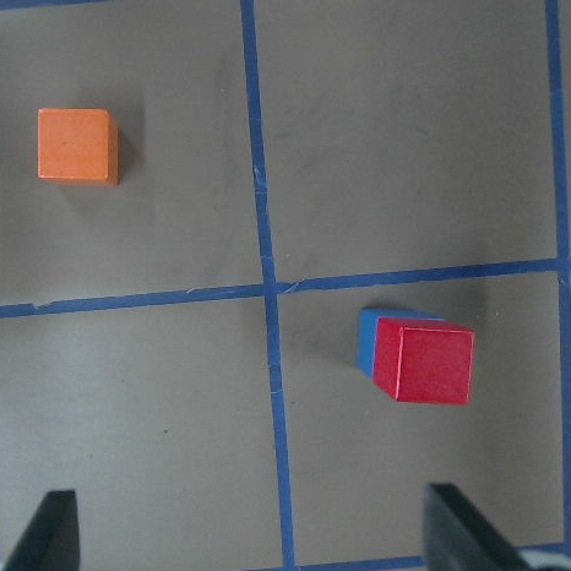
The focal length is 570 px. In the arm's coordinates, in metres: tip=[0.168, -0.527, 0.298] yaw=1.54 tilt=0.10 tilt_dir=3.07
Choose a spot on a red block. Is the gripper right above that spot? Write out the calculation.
Red block: pixel (424, 355)
Going straight down, the gripper lands at: (219, 359)
Gap right in the picture ~ 0.129 m
Gap up in the picture ~ 0.013 m
Picture right, in the arm's axes = (cos(yaw), sin(yaw)) = (cos(1.54), sin(1.54)) = (0.031, 1.000)
Picture up, in the arm's axes = (-sin(yaw), cos(yaw)) = (-1.000, 0.031)
Move = gap right * picture right + gap up * picture up = 0.129 * (0.031, 1.000) + 0.013 * (-1.000, 0.031) = (-0.009, 0.129) m
Target = tip + move = (0.168, -0.527) + (-0.009, 0.129) = (0.159, -0.398) m
Length of the move = sqrt((-0.009)**2 + 0.129**2) = 0.129 m
Lined up (within 0.02 m)? 0.129 >= 0.02, so no
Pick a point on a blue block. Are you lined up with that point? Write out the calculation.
Blue block: pixel (369, 315)
Going straight down, the gripper lands at: (219, 359)
Gap right in the picture ~ 0.115 m
Gap up in the picture ~ 0.036 m
Picture right, in the arm's axes = (cos(yaw), sin(yaw)) = (cos(1.54), sin(1.54)) = (0.031, 1.000)
Picture up, in the arm's axes = (-sin(yaw), cos(yaw)) = (-1.000, 0.031)
Move = gap right * picture right + gap up * picture up = 0.115 * (0.031, 1.000) + 0.036 * (-1.000, 0.031) = (-0.032, 0.116) m
Target = tip + move = (0.168, -0.527) + (-0.032, 0.116) = (0.136, -0.411) m
Length of the move = sqrt((-0.032)**2 + 0.116**2) = 0.120 m
Lined up (within 0.02 m)? 0.120 >= 0.02, so no
